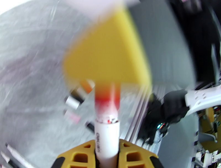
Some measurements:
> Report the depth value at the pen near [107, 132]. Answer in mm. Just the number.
60
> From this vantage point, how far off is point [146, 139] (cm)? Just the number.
32.4
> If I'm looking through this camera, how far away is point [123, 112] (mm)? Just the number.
340
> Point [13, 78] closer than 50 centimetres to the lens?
yes
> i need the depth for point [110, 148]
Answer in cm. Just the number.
6.1
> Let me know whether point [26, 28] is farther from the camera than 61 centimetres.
no
